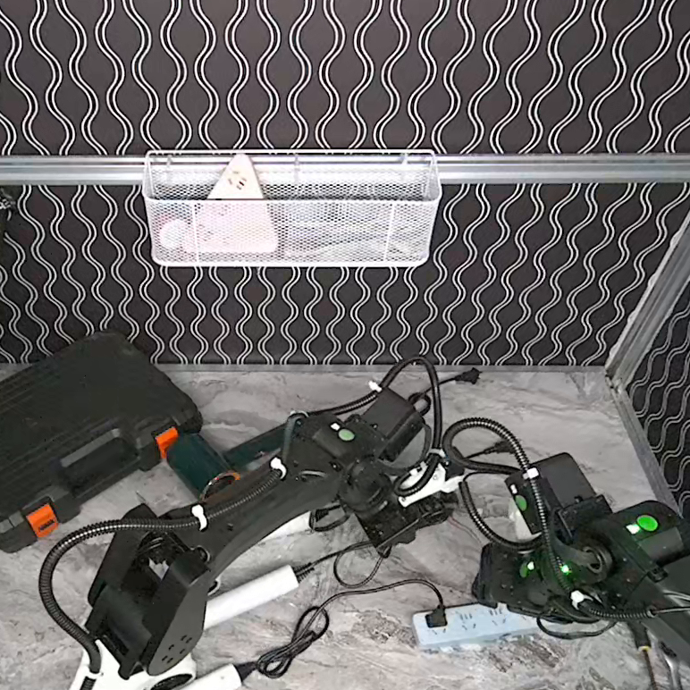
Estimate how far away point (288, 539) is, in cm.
100.2
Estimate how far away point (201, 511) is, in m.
0.561
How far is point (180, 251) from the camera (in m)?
0.924
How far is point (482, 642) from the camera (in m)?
0.909
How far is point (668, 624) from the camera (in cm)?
50.1
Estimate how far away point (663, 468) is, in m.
1.143
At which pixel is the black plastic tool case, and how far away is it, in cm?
(25, 449), 102.9 cm
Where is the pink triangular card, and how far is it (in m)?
(236, 212), 0.933 m
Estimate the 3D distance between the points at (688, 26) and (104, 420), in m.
0.951
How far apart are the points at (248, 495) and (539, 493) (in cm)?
27.1
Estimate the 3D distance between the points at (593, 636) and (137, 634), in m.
0.405
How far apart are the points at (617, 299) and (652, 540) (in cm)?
76.3
